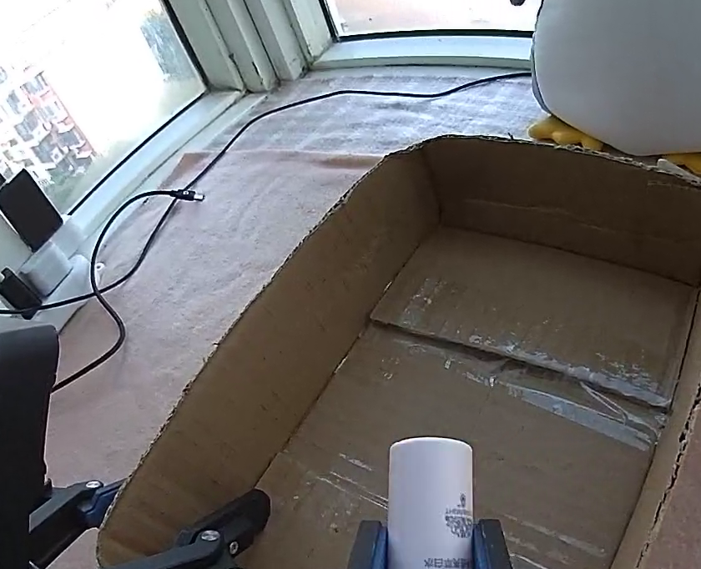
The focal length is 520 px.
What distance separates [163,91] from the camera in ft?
1.78

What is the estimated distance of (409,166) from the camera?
0.902 ft

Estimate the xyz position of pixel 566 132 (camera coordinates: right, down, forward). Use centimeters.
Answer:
(14.7, -11.6, 33.7)

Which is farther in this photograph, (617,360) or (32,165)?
(32,165)

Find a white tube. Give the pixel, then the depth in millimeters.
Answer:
(431, 517), 94 millimeters

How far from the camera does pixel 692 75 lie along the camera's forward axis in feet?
0.81

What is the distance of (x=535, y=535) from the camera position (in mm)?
166

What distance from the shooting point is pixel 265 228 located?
1.223 ft

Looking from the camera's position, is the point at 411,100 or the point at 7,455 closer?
the point at 7,455

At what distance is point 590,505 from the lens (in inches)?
6.55

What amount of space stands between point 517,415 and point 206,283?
0.769ft

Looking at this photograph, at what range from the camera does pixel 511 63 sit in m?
0.44

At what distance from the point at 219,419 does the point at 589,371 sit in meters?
0.16

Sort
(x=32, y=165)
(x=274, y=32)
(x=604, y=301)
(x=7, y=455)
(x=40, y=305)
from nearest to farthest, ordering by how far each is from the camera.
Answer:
(x=7, y=455) → (x=604, y=301) → (x=40, y=305) → (x=32, y=165) → (x=274, y=32)

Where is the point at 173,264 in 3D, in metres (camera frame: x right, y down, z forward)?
(-0.138, -0.020, 0.388)

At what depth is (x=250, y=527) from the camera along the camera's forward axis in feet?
0.61

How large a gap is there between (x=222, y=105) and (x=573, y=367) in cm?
50.3

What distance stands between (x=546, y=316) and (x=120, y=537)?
211mm

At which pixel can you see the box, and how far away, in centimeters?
(293, 292), 23.4 centimeters
